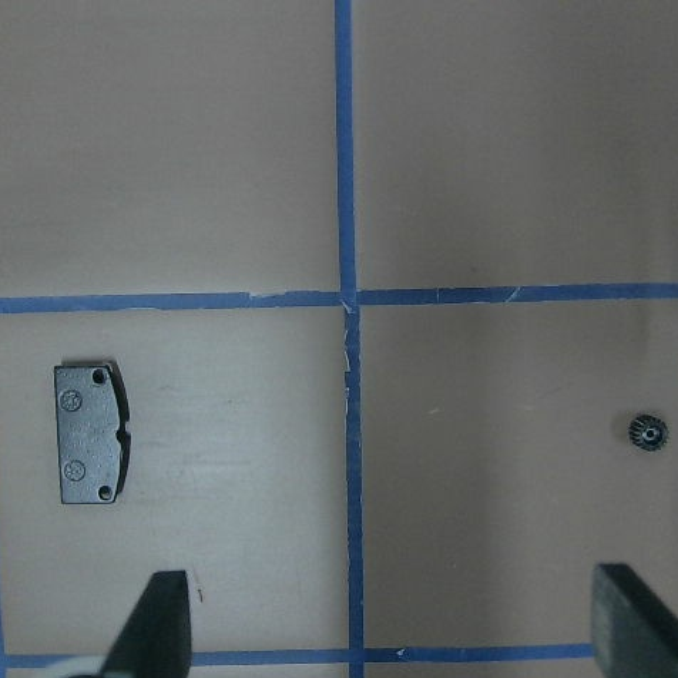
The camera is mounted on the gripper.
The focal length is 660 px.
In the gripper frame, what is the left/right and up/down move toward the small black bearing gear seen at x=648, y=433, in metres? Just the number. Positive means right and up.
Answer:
[0.189, -0.028]
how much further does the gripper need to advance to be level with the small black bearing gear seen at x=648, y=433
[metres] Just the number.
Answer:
0.260
